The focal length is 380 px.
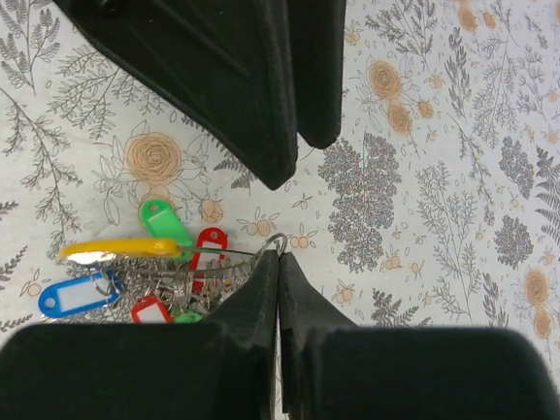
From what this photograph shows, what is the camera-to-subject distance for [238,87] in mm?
108

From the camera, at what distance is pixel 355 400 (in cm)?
3.0

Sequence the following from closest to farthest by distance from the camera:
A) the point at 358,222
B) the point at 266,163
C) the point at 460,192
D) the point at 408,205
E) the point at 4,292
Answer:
the point at 266,163
the point at 4,292
the point at 358,222
the point at 408,205
the point at 460,192

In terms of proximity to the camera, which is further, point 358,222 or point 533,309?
point 533,309

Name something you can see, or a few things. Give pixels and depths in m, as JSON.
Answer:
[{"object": "floral counter", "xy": [472, 199], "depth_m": 0.400}]

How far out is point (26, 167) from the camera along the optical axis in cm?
24.5

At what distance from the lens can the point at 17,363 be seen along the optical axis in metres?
0.032

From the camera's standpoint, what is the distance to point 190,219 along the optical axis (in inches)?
11.11

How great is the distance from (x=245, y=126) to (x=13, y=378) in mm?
93

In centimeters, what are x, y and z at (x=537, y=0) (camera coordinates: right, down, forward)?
(34.1, -27.8, 50.0)

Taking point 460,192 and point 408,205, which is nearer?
point 408,205

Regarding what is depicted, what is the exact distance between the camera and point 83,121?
0.862 feet

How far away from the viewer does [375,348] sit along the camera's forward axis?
0.033 m

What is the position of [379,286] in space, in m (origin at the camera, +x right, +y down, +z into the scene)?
(0.090, 0.069, 0.340)

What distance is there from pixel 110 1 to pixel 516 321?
1.508 ft

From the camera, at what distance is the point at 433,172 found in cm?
38.4

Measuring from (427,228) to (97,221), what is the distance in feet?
0.957

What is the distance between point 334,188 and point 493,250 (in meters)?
0.203
